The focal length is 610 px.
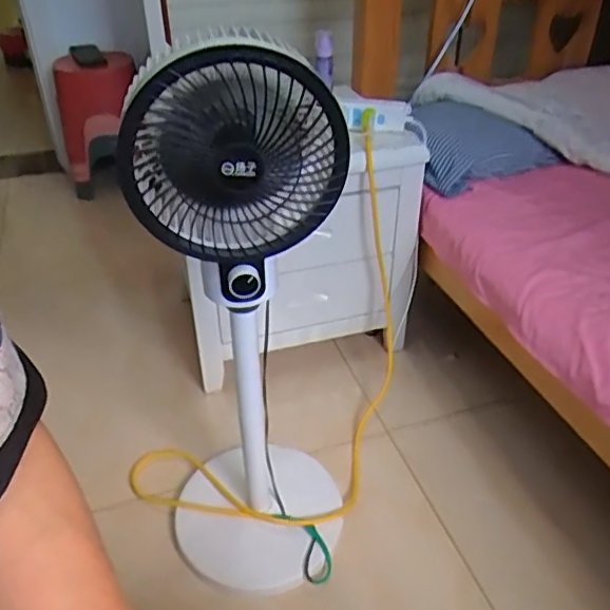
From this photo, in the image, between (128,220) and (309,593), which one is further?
(128,220)

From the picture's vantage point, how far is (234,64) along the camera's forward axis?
0.54 metres

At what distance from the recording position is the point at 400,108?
1.11 meters

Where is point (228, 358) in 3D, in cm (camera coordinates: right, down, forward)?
(-15.5, 10.8, 123.3)

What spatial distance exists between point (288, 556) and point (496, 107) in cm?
94.0

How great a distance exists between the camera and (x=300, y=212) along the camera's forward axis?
2.089 feet

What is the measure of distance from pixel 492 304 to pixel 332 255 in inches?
12.59

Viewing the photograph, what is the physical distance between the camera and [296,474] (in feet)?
3.48

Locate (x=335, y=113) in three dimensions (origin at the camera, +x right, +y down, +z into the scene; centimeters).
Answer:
(2.9, -18.5, 58.8)

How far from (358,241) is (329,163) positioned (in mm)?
542

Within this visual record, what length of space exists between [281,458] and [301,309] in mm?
301

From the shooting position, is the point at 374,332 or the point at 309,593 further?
the point at 374,332

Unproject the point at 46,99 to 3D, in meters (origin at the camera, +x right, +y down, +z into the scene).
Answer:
(-0.873, -0.694, 2.055)

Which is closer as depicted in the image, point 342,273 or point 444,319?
point 342,273

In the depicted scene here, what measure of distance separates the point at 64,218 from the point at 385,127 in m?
1.42

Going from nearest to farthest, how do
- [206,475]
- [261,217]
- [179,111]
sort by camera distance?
[179,111] < [261,217] < [206,475]

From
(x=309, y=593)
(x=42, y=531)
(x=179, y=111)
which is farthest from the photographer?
(x=309, y=593)

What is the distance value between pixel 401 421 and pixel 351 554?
291mm

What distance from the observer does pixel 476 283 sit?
1020 millimetres

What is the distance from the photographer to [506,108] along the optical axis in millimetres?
1213

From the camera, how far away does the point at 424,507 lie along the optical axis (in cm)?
106.0

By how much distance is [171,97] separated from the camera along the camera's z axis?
550mm

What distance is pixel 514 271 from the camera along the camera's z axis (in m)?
0.98
